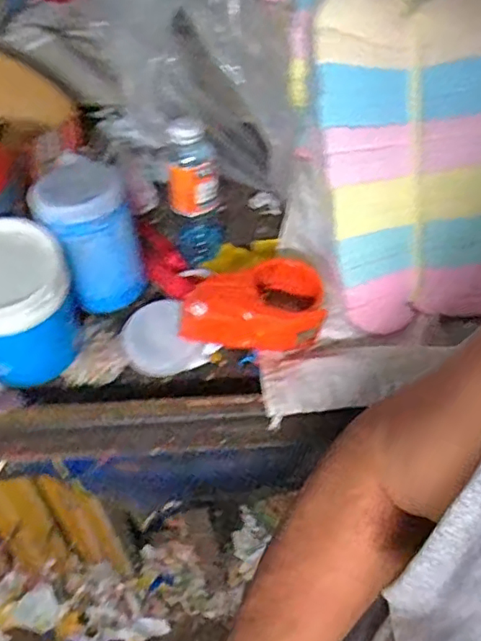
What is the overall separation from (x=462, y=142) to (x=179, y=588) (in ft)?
3.800

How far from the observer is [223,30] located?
54.4 cm

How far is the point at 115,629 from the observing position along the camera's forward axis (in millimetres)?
1291

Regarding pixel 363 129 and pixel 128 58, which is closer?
pixel 363 129

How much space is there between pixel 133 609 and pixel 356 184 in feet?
3.734

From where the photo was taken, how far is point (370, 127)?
0.540 metres

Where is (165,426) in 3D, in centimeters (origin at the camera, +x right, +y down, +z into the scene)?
(-7.8, 11.0, 60.7)

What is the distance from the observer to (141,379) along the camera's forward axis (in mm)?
630

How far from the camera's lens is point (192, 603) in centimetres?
131.9

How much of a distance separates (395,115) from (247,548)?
3.572 feet

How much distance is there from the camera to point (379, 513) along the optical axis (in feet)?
1.296

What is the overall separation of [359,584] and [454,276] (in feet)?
1.201

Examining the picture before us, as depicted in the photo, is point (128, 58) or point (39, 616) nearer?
point (128, 58)

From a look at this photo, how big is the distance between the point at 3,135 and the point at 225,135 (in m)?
0.359

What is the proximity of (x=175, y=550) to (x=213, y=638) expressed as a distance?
20.1cm

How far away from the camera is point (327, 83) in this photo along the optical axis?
52.1 centimetres

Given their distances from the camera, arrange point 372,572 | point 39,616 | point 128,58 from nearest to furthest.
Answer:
point 372,572 → point 128,58 → point 39,616

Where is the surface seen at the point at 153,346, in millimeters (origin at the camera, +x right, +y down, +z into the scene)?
(-93, 28, 627)

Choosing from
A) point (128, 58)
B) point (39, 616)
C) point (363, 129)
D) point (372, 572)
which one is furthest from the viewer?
point (39, 616)

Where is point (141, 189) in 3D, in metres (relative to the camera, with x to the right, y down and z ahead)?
(-0.132, -0.177, 0.776)

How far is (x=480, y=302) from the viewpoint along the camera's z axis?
2.093 feet

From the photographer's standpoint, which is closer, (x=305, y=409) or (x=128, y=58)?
(x=305, y=409)

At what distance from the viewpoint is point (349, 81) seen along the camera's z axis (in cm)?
51.8
